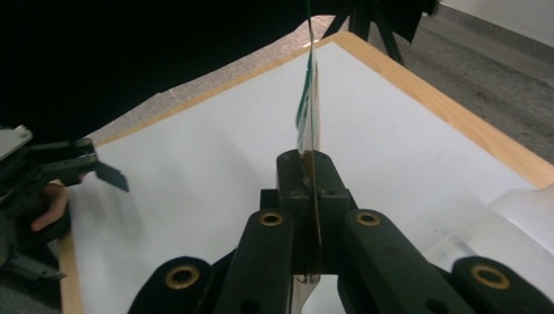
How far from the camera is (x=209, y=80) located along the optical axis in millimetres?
1578

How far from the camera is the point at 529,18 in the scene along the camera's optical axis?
51.28 inches

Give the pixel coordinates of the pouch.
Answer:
(307, 98)

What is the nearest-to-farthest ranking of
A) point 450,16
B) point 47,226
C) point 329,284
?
point 329,284 < point 47,226 < point 450,16

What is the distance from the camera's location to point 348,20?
58.61 inches

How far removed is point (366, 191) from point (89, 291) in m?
0.338

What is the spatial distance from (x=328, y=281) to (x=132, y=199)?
0.270 m

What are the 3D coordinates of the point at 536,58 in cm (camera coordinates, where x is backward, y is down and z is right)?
(-135.8, -47.3, 124.8)

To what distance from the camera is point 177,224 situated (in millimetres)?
350

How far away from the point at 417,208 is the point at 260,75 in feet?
1.054

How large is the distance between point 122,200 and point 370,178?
0.326 meters

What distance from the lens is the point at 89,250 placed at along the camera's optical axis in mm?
343

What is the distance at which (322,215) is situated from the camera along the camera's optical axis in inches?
3.17

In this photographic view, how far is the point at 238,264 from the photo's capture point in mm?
57

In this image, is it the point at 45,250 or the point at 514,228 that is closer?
the point at 514,228

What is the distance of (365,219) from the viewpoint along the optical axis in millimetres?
73

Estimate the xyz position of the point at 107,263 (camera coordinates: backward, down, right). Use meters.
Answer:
(-0.332, 0.126, -0.198)

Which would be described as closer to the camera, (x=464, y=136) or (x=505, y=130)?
(x=464, y=136)
